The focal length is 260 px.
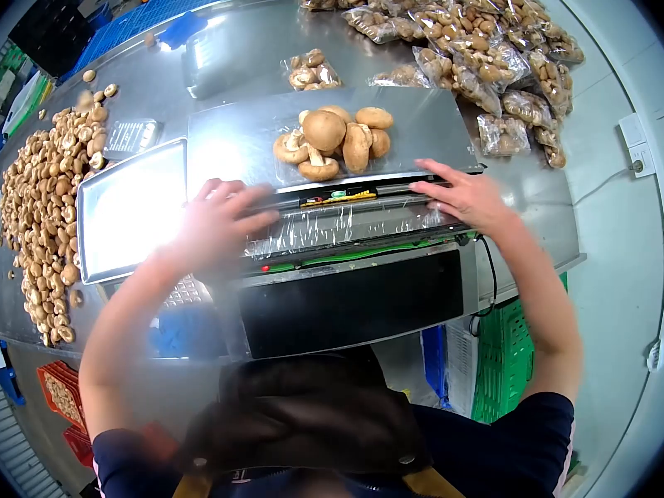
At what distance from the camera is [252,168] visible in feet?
1.148

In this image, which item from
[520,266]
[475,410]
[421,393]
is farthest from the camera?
[421,393]

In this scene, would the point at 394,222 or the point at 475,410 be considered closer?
the point at 394,222

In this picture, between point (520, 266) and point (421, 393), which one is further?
point (421, 393)

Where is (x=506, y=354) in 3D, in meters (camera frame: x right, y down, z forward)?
(0.544, 0.329, 0.611)

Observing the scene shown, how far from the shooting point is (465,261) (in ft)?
1.402

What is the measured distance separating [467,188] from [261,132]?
313mm

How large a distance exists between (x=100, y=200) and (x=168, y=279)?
1.156 feet

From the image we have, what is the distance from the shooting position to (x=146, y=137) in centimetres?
46.7

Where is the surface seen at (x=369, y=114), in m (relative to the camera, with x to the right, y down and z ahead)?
(0.055, -0.191, 0.326)

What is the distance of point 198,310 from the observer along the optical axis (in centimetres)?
45.2

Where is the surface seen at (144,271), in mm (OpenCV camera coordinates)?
(-225, 28, 247)

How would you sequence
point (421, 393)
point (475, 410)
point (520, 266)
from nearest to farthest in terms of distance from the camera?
point (520, 266)
point (475, 410)
point (421, 393)

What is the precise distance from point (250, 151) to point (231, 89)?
1.124ft

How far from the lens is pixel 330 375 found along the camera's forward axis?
1.207 feet

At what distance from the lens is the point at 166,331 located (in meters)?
0.462

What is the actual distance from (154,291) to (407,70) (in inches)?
27.19

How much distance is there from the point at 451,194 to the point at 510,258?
0.125 m

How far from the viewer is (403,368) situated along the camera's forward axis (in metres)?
1.271

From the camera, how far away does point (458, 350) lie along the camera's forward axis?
918 millimetres

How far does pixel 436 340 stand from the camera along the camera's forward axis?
108.3 cm

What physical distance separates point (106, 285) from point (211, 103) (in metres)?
0.509
